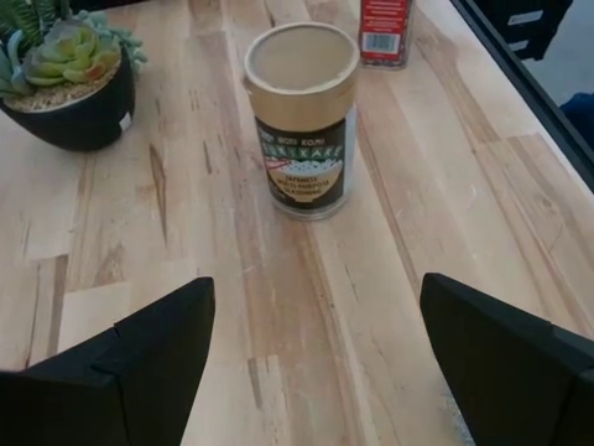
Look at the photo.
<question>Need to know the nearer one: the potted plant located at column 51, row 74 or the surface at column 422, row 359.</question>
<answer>surface at column 422, row 359</answer>
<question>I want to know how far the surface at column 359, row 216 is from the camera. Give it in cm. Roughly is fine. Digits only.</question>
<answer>28</answer>
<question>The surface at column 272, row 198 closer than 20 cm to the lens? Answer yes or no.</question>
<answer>No.</answer>
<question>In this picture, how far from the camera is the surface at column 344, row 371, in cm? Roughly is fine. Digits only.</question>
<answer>23</answer>
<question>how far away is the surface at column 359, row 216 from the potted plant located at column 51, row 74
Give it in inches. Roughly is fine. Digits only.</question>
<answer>9</answer>
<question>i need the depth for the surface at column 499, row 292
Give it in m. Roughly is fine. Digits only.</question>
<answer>0.24</answer>
